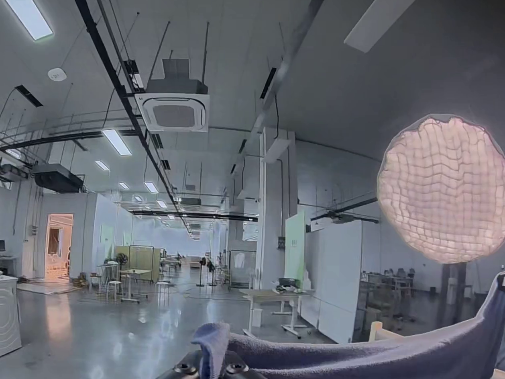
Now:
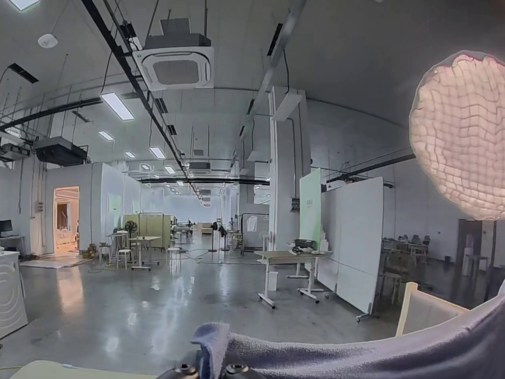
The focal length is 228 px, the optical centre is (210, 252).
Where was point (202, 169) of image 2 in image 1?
[193, 204]
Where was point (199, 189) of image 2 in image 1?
[189, 223]
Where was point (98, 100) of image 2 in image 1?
[98, 134]
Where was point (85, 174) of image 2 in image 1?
[79, 202]
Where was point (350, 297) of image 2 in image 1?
[330, 332]
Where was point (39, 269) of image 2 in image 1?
[29, 293]
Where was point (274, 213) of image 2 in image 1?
[261, 251]
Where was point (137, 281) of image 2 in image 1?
[125, 313]
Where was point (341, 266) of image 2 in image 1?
[323, 303]
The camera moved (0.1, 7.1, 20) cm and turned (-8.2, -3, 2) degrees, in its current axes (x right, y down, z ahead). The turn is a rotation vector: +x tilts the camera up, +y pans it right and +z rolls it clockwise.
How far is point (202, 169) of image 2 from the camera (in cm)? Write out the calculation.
Match in image 1: (193, 204)
Lens distortion: small
Corrected for the turn = (193, 204) rotated by (8.2, 3, -2) degrees = (202, 169)
Disparity in x = 202 - 202 = 0 px, too small to triangulate
Estimated depth ~ 726.2 cm
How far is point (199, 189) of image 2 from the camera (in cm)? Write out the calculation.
Match in image 1: (189, 223)
Lens distortion: small
Corrected for the turn = (189, 223) rotated by (8.2, 3, -2) degrees = (199, 190)
Disparity in y = 190 - 189 = 1 px, too small to triangulate
Estimated depth ~ 711.1 cm
